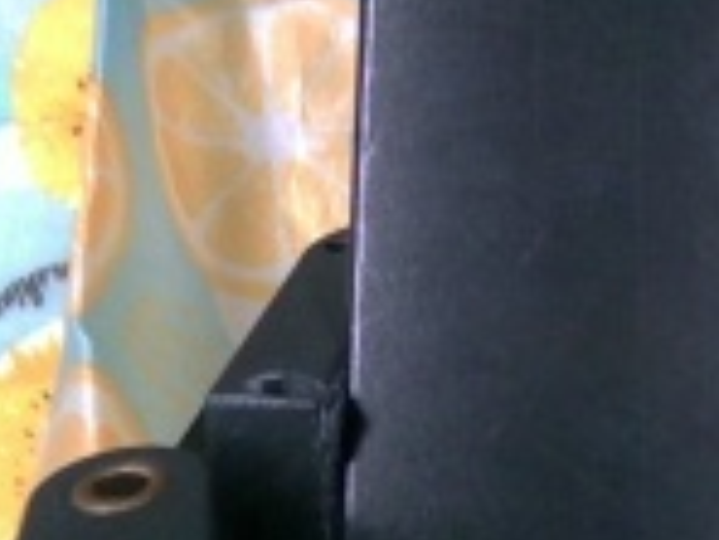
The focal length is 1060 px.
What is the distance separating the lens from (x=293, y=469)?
7.5cm

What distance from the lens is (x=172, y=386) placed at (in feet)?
0.47

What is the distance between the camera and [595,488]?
0.240 ft

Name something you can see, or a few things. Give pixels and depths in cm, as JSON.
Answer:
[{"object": "box", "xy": [677, 124], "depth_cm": 7.7}]

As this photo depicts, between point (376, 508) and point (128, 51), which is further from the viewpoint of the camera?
point (128, 51)

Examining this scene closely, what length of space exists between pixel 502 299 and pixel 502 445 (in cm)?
1.0

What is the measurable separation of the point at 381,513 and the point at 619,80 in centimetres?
3.7

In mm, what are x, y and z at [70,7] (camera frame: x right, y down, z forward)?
(-53, -50, 209)

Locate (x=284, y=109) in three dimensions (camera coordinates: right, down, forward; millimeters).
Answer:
(-11, -26, 175)

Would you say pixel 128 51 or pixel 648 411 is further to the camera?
pixel 128 51

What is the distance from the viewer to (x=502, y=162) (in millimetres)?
79

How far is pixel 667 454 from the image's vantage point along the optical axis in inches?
2.86

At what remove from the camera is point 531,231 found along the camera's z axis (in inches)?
3.06

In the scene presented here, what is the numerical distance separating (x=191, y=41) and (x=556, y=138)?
10.5cm

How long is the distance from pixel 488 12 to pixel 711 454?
38 mm

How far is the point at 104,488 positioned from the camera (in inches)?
2.88

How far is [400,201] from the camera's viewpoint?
80mm

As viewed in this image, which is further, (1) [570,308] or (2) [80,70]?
(2) [80,70]
